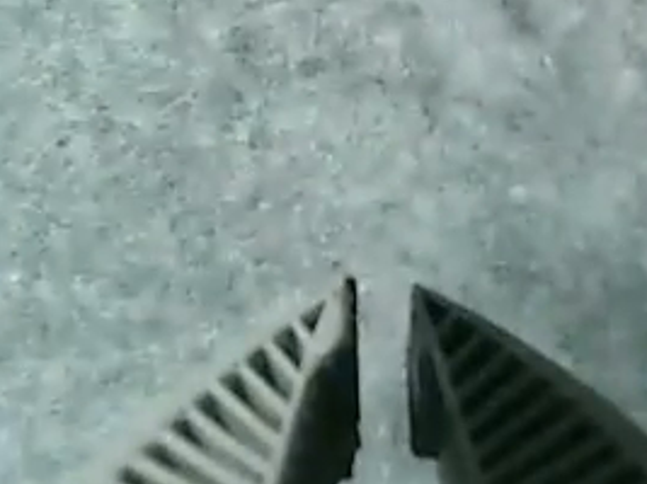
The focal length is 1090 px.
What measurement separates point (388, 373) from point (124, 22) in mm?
70

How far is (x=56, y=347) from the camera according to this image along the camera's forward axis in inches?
6.72

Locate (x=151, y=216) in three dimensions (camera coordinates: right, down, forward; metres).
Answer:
(-0.026, -0.004, 0.170)

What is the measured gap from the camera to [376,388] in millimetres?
155

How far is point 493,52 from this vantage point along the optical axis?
159mm

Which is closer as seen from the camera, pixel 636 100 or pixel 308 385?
pixel 308 385

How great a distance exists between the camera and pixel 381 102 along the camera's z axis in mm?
163

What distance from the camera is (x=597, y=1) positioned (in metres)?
0.156

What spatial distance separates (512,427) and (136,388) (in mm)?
71

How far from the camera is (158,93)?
173 mm

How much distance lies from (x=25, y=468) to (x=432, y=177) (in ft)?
0.239

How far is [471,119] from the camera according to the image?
0.158 meters

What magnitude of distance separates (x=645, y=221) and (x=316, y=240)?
0.048 meters

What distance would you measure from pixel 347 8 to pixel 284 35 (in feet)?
0.035

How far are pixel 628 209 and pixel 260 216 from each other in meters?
0.054

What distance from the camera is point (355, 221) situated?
161 millimetres

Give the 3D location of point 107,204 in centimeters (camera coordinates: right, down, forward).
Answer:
(-3.2, -0.6, 17.2)

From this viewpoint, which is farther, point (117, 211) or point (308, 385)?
point (117, 211)

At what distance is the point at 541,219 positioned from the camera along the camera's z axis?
15.3 cm

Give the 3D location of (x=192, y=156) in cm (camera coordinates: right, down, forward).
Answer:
(-2.0, -1.3, 17.0)
